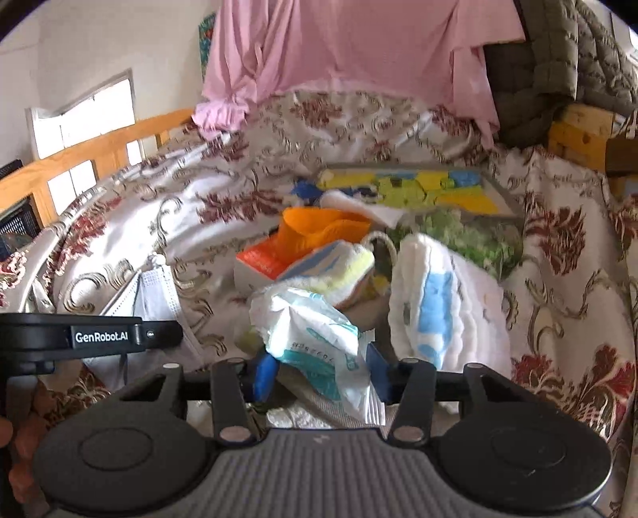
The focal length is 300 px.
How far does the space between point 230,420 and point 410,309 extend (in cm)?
14.4

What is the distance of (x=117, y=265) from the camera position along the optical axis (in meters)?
0.31

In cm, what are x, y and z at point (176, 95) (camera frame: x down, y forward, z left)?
(-91.1, 113.6, 73.3)

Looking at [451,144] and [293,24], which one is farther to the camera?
[293,24]

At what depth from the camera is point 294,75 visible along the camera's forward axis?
0.94m

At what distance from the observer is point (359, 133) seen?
668mm

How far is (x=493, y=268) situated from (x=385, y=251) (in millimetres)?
118

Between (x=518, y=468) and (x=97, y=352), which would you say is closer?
(x=518, y=468)

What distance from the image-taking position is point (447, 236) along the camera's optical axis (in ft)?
1.00

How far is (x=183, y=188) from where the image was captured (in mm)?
433

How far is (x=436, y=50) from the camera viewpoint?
2.607ft

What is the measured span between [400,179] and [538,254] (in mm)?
350

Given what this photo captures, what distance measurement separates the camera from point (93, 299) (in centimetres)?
26.0

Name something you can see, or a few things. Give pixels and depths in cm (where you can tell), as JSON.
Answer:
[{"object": "wooden rail", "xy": [92, 155], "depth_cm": 48.0}, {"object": "olive quilted jacket", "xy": [558, 72]}, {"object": "colourful picture book", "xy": [431, 187], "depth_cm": 54.0}]

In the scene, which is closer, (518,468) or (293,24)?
(518,468)

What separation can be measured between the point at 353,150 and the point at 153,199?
45.7 centimetres

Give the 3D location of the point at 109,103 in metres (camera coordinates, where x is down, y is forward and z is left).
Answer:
(-1.045, 1.185, 1.273)

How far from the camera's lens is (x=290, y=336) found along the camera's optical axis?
0.433 ft
